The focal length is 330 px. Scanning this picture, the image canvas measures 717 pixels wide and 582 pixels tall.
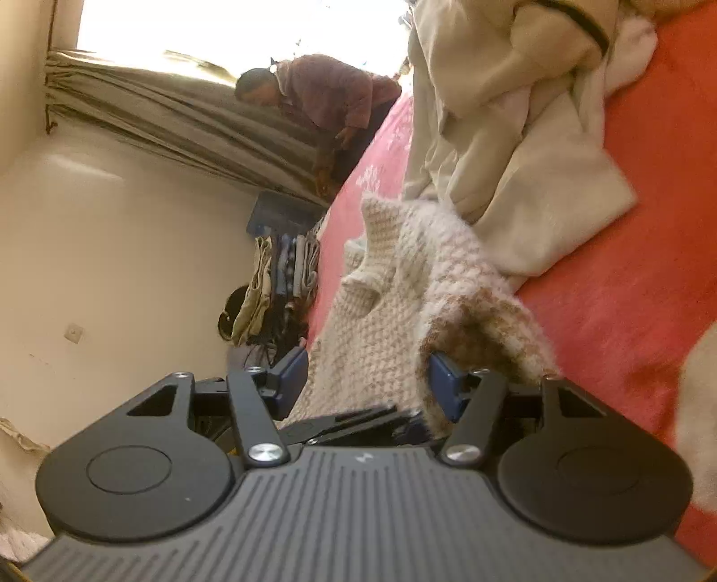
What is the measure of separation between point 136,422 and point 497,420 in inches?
3.30

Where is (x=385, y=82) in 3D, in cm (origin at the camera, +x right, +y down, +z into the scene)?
(9.1, -96.1, 125.2)

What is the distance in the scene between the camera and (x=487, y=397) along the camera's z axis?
81mm

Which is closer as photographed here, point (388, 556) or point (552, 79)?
point (388, 556)

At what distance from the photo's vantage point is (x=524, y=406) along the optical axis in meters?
0.08

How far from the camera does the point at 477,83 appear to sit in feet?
0.65

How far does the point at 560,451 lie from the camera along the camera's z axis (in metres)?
0.05

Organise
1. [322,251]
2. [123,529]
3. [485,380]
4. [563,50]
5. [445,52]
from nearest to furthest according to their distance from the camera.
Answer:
[123,529] → [485,380] → [563,50] → [445,52] → [322,251]

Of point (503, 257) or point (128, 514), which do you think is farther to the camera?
point (503, 257)

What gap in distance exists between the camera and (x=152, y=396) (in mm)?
74

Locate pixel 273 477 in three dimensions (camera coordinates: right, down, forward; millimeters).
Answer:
(-16, 31, 50)

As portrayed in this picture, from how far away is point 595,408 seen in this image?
0.220ft

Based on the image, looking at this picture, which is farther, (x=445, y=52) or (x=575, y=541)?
(x=445, y=52)

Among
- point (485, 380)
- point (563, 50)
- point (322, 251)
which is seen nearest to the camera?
point (485, 380)

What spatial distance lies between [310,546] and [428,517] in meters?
0.02

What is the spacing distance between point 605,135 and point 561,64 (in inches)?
2.44

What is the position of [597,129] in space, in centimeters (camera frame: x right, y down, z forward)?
(14.7, -10.8, 15.3)

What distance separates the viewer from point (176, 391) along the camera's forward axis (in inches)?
3.08

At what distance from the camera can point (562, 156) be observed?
163mm

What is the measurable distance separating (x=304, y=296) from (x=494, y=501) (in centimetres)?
69.6

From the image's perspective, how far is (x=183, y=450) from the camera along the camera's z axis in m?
0.05

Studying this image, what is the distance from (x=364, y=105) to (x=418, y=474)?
1.47 meters

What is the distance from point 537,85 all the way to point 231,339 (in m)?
0.79
